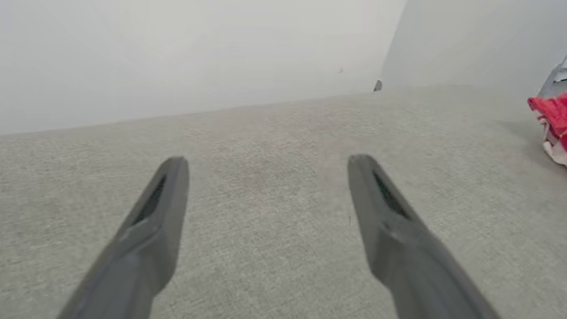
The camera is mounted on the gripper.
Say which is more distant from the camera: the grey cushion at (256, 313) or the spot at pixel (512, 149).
the spot at pixel (512, 149)

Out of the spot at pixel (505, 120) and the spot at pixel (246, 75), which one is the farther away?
the spot at pixel (246, 75)

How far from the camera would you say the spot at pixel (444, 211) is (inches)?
roughly 11.2in

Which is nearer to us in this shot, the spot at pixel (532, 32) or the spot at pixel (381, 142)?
the spot at pixel (381, 142)

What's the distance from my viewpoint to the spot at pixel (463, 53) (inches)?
roughly 37.2in

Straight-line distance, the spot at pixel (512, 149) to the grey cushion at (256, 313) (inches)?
roughly 13.2in

